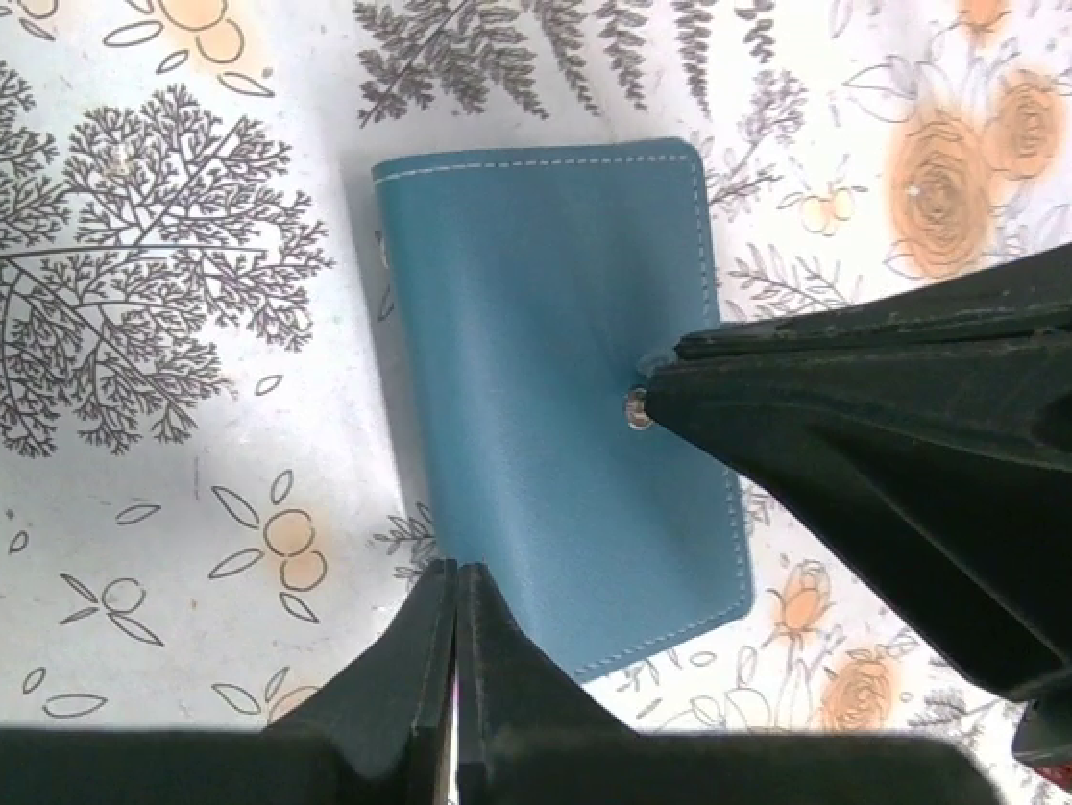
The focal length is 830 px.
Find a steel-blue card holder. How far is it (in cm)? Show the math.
Position in the image: (548, 239)
Edge pixels: (534, 148), (606, 671)
Size in pixels = √((606 − 534)² + (671 − 148)²) = 528 px
Physical size ≈ 10.7 cm
Distance from the camera = focal length × physical size ÷ size in pixels = 830 × 10.7 ÷ 528 = 16.8 cm
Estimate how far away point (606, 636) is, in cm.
17.4
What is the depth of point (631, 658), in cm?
17.9
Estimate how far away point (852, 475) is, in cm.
13.5
